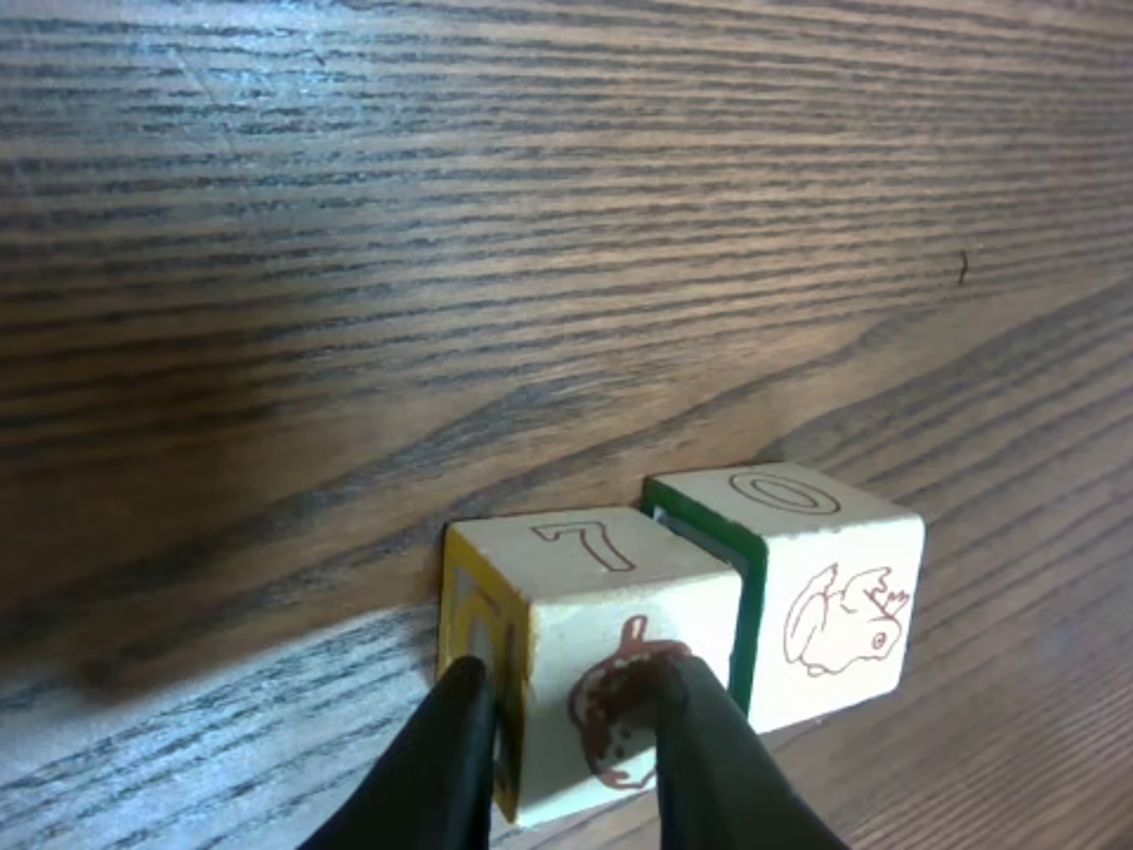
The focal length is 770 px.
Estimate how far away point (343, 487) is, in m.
0.102
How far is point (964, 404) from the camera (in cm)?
15.7
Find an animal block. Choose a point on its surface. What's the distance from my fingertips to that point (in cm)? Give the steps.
Where the fingertips would meet: at (558, 697), depth ≈ 9.5 cm
Animal block: at (581, 593), depth ≈ 8.9 cm
Forward = object depth − fingertip depth = 8.9 − 9.5 = -0.6 cm
Right of the fingertips ≈ 0.3 cm
Down from the fingertips ≈ -1.4 cm
Straight-line distance = √(forward² + right² + down²) = √((-0.6)² + 0.3² + (-1.4)²) = 1.6 cm
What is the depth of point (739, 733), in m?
0.073
